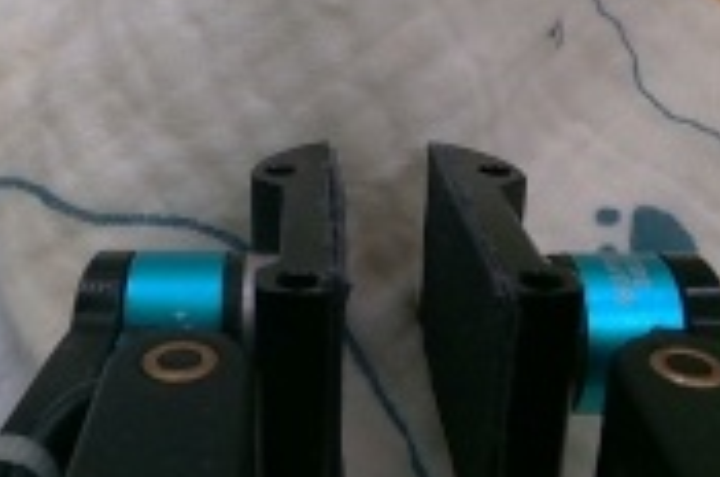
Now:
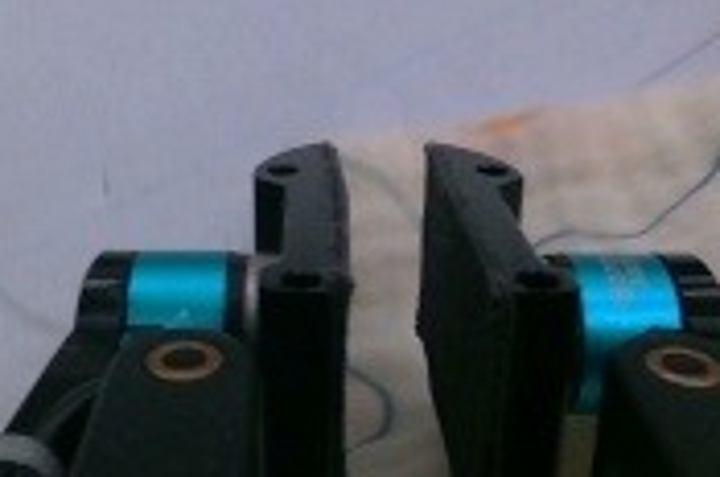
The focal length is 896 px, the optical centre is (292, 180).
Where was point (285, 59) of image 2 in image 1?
out of view
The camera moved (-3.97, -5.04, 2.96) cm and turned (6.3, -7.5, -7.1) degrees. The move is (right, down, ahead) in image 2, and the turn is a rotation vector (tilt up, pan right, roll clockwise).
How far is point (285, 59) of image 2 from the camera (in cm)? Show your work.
Same point in image 1: out of view, so can't triangulate
Estimated depth ≈ 15.3 cm
